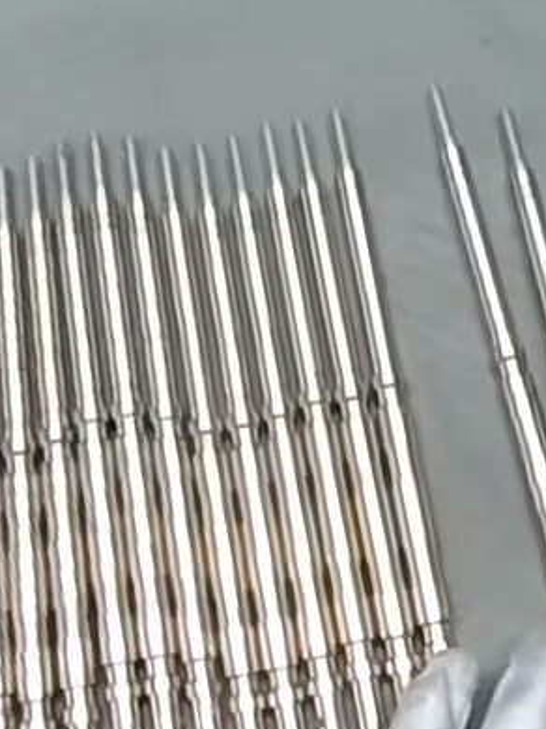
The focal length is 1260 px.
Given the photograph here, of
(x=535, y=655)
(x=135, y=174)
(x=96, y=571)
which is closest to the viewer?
(x=535, y=655)

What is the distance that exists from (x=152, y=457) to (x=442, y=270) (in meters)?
0.097

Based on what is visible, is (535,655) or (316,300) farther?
(316,300)

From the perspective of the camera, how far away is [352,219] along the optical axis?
362 millimetres

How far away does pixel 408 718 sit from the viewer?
287 mm

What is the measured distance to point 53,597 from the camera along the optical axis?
32.7 centimetres

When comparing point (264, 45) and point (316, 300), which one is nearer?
point (316, 300)

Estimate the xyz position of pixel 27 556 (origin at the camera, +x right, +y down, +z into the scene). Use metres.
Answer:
(-0.064, 0.050, 0.332)

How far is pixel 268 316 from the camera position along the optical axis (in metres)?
0.353

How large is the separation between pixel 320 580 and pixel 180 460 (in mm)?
50

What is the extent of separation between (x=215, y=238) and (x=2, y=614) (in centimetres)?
11.9

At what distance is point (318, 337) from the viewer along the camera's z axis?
34.9 cm

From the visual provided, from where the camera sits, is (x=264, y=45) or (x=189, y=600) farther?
(x=264, y=45)

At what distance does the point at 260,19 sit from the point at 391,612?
0.609 ft

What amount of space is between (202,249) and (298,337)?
0.127ft

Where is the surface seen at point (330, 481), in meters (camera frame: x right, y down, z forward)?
(0.015, 0.031, 0.333)

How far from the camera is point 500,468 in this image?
0.336 m

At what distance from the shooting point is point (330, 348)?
347mm

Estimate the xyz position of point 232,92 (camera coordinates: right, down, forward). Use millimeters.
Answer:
(-11, -80, 384)

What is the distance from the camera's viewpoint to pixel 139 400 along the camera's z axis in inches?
13.64

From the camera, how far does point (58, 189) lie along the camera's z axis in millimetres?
375

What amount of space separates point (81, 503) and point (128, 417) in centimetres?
2.7

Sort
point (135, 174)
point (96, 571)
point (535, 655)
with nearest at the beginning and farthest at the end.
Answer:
point (535, 655), point (96, 571), point (135, 174)
